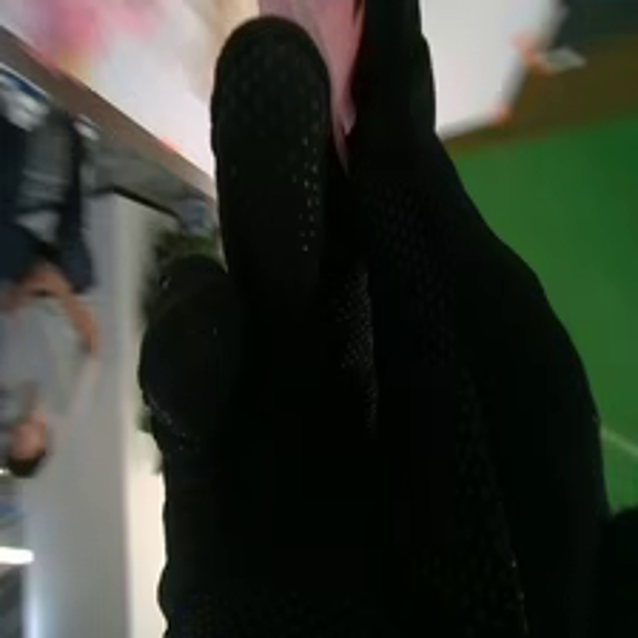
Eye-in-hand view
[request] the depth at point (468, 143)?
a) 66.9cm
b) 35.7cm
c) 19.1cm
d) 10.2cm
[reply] b) 35.7cm
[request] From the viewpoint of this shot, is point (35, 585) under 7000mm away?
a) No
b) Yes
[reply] b) Yes
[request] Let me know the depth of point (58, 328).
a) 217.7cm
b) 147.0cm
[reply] a) 217.7cm
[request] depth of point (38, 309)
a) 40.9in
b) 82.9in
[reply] b) 82.9in
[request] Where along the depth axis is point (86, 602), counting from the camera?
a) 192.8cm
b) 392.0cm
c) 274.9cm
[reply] c) 274.9cm
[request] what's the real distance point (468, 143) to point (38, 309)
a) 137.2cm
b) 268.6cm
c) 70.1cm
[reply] b) 268.6cm
